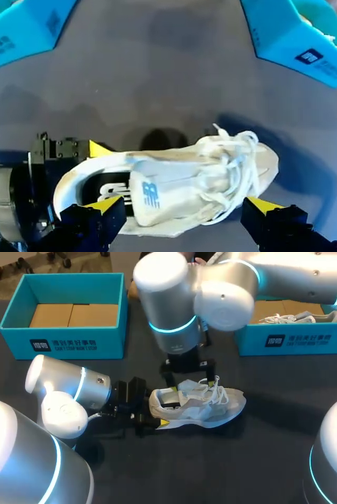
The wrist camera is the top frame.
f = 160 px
Going straight from the tongue @ (158,198) to the surface at (252,119) covers 21 cm.
The surface at (67,146) sits 17 cm from the camera.
Weighing the surface at (206,33) against the tongue @ (158,198) for camera distance, the nearer is the tongue @ (158,198).
The range from the camera to the surface at (218,234) is 23 cm.
The camera depth at the surface at (106,109) is 24 cm.
In this image, the depth of the surface at (252,119) is roughly 26 cm.
Straight-line distance, the surface at (106,109) to the surface at (218,234): 28 cm.
The surface at (206,33) and the surface at (67,146) are 30 cm apart.
